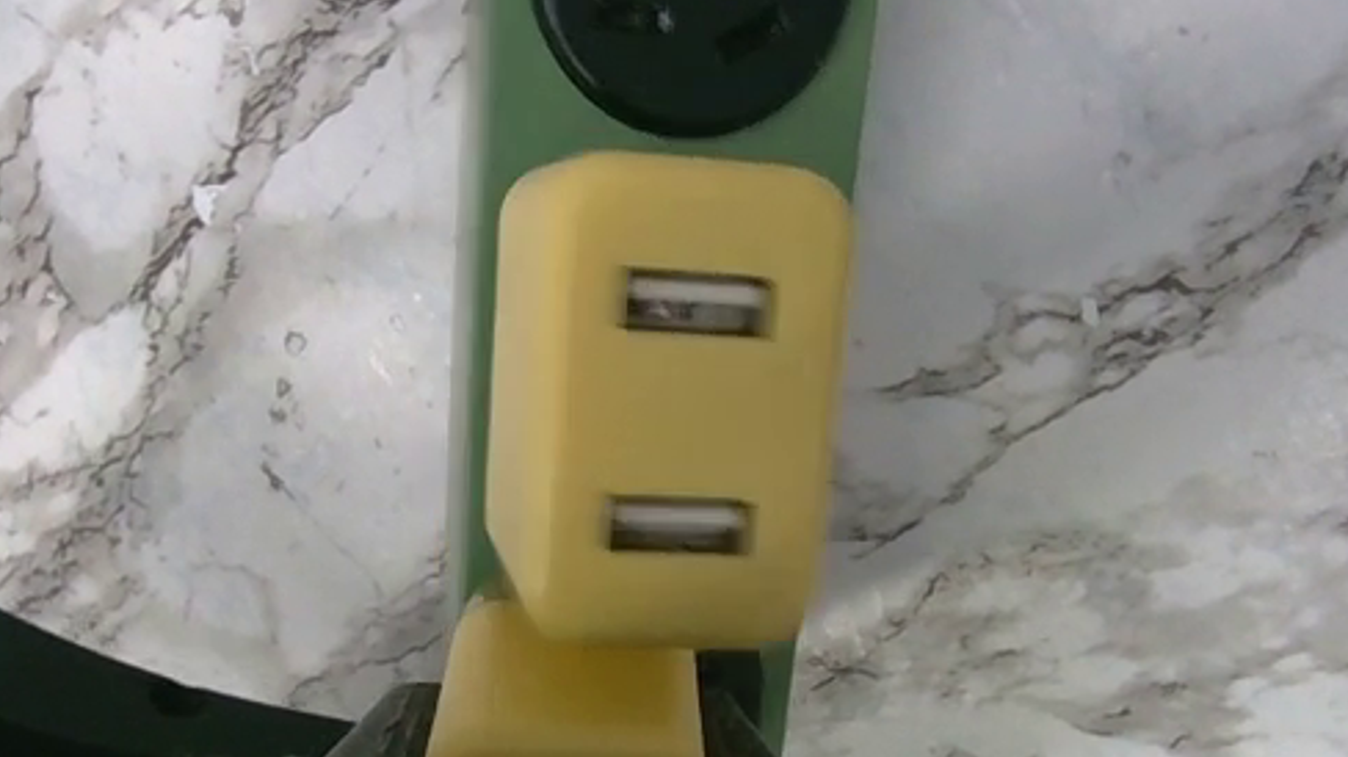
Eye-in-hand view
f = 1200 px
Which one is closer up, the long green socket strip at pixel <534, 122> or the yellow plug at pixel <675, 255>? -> The yellow plug.
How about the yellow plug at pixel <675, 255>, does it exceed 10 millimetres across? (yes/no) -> Yes.
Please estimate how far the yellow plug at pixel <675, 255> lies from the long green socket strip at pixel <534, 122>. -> 0.038 metres.
